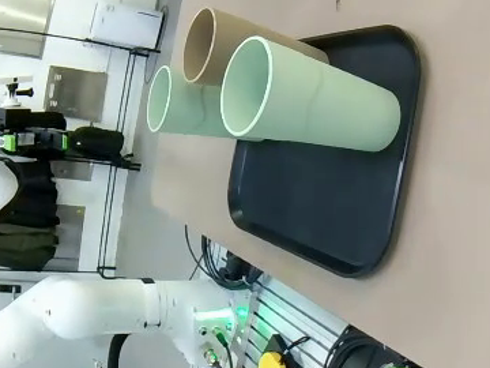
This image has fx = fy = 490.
Quick check: width of the mint cup near x=283, y=94?
~0.072 meters
How far off is the tray near x=323, y=203 from whoever took this picture?
~0.556 meters
How far off is the mint cup near x=283, y=94 from whoever took this picture?
~0.378 meters
